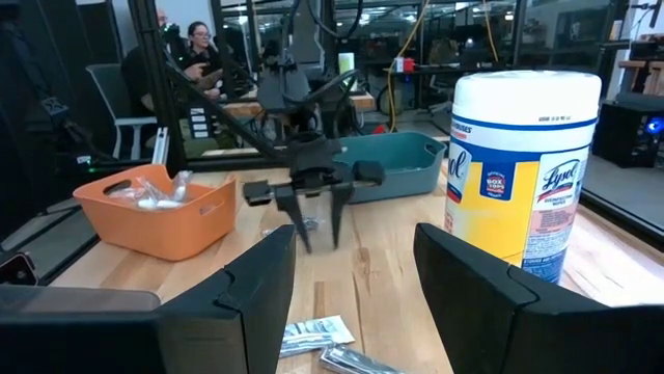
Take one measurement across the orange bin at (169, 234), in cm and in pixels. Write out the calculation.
Actual size ≈ 20.6 cm
Edges: (78, 199), (234, 222)
Size in the image = √((234 - 78)² + (222 - 199)²) = 158 px
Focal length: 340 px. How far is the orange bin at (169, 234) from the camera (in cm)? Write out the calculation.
Distance = focal length · actual size / size in the image = 340 · 20.6 / 158 = 44.3 cm
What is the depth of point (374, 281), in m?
0.375
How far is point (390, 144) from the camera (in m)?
0.692
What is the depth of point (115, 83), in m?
1.974
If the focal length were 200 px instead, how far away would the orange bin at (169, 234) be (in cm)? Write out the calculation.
Distance = focal length · actual size / size in the image = 200 · 20.6 / 158 = 26.1 cm
